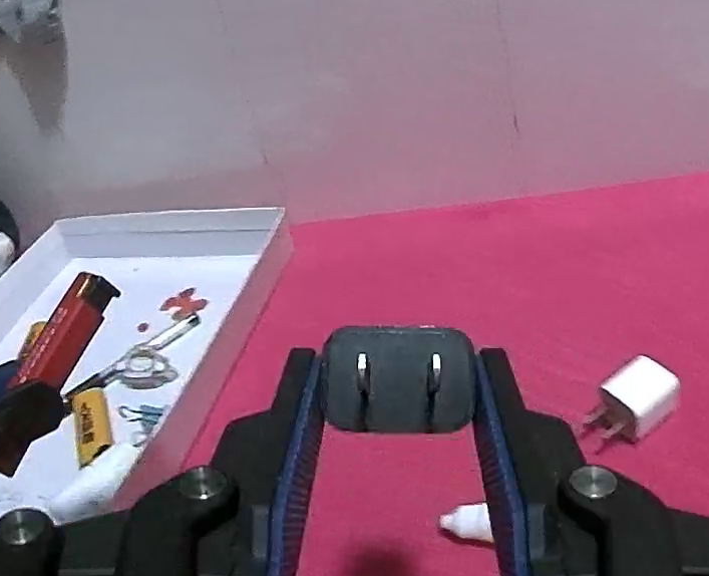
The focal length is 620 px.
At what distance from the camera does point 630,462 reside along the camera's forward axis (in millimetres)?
261

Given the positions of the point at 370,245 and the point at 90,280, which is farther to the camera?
the point at 370,245

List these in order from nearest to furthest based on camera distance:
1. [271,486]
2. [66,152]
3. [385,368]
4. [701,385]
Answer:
1. [271,486]
2. [385,368]
3. [701,385]
4. [66,152]

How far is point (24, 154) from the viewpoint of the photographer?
20.95 inches

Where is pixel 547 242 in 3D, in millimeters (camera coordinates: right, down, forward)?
(131, -29, 405)

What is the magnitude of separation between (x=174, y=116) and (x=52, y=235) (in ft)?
0.583

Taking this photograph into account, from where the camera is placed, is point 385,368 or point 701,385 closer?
point 385,368

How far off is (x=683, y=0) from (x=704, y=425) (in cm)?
28.1

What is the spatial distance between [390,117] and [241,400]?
0.749ft

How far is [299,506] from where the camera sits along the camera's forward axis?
96 mm

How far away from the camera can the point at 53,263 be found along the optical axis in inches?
21.14

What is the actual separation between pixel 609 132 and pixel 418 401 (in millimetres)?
365

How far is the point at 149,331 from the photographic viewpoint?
440 mm

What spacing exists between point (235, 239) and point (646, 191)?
32.0 centimetres

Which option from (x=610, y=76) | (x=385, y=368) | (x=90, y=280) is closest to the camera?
(x=385, y=368)

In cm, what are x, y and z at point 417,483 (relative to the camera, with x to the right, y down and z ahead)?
(2.9, 9.5, 29.0)

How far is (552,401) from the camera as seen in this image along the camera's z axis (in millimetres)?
303

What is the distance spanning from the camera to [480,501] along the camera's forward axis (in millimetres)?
271

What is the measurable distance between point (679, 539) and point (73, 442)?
0.373m

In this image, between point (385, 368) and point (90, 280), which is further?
point (90, 280)

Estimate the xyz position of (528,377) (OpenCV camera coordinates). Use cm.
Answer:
(9.2, 5.0, 32.1)

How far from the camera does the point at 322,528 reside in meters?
0.283

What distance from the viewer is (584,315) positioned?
0.344m
